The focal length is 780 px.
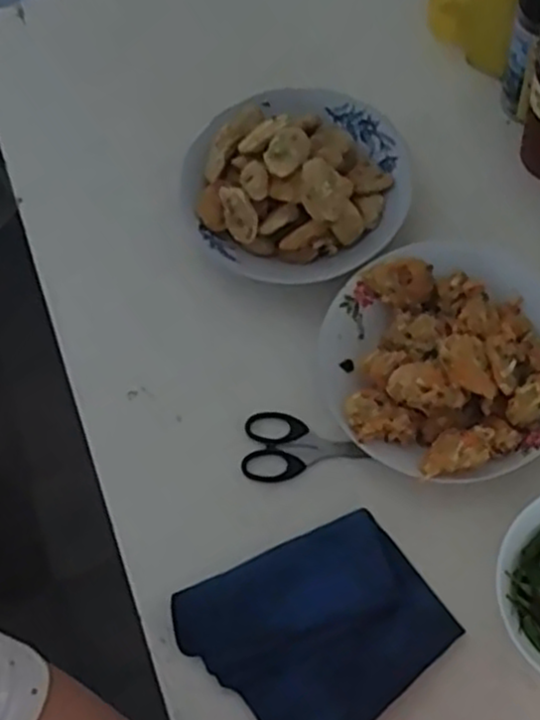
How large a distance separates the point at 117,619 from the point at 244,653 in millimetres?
763

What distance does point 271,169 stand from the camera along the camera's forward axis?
2.146ft

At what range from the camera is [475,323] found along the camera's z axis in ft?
1.92

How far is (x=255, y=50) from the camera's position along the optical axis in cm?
113.8

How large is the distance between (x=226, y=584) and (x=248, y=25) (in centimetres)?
81.1

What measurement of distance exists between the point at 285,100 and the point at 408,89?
345 mm

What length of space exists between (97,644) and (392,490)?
826 millimetres

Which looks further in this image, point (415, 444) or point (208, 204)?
point (208, 204)

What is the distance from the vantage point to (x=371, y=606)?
1.781 ft

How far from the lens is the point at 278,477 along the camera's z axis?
61.1cm

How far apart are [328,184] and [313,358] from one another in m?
0.14

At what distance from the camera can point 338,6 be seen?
0.99 metres

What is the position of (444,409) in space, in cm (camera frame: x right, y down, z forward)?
(13.0, 3.7, 57.0)

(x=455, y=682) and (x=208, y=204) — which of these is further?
(x=208, y=204)

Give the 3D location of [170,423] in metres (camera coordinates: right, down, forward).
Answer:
(-0.077, 0.052, 0.635)

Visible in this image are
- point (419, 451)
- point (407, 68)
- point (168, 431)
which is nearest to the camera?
point (419, 451)

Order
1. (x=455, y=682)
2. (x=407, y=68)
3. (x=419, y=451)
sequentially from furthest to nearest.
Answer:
(x=407, y=68), (x=419, y=451), (x=455, y=682)

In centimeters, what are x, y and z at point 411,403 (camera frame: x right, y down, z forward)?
(10.5, 3.3, 57.1)

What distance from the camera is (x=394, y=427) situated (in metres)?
0.57

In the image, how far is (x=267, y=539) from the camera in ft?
1.92

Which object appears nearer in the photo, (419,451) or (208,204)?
(419,451)

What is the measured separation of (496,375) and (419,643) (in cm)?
20.1

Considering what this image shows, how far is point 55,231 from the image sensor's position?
72.7cm
